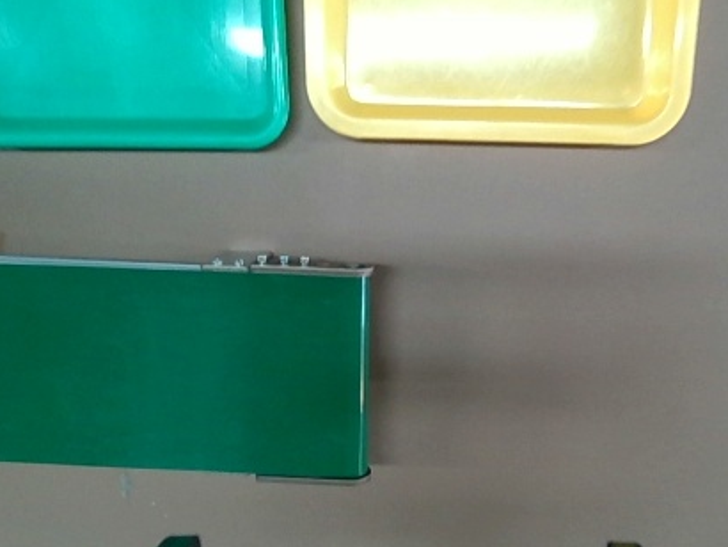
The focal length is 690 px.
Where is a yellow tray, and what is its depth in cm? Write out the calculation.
Pixel: (489, 11)
Edges: (306, 12), (696, 12)
Apparent span = 696 - 306 = 390 px
Real span ≈ 26.6 cm
Distance from the camera = focal length * real span / apparent span = 690 * 26.6 / 390 = 47.1 cm
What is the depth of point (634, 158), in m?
0.51
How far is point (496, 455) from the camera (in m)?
0.57
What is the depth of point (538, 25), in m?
0.49
